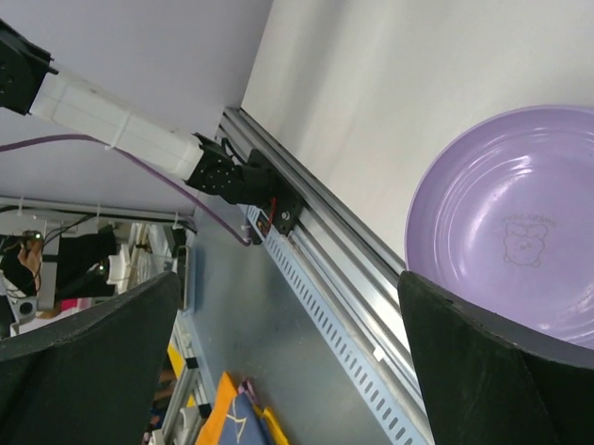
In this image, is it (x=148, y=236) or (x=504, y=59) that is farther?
(x=148, y=236)

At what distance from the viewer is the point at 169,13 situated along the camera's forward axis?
2.278 ft

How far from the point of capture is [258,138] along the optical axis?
26.64 inches

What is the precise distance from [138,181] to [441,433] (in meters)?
0.841

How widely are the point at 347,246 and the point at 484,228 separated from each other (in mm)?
175

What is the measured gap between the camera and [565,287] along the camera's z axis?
26.1 cm

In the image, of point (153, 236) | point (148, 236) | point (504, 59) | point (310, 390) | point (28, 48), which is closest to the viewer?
point (504, 59)

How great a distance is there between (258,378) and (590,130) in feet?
1.797

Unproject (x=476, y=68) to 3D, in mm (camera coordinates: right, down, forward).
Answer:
(162, -140, 331)

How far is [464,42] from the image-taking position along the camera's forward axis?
343 mm

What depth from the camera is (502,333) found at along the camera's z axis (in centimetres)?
8.4

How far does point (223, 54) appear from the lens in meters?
0.775

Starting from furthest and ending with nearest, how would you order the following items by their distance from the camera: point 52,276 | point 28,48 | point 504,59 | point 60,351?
point 52,276, point 28,48, point 504,59, point 60,351

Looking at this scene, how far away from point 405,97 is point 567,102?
0.161m

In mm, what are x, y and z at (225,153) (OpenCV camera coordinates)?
(-107, -103, 553)

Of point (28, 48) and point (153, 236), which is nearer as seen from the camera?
point (28, 48)

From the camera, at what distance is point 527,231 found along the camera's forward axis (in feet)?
0.937

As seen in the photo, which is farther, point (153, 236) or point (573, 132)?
point (153, 236)

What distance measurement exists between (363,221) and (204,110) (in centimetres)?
54.4

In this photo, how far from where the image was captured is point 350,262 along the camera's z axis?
1.476 feet

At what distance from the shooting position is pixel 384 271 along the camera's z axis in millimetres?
405

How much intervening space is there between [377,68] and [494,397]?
0.425 metres

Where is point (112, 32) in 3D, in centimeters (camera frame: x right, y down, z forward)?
(-33.9, -34.9, 67.2)
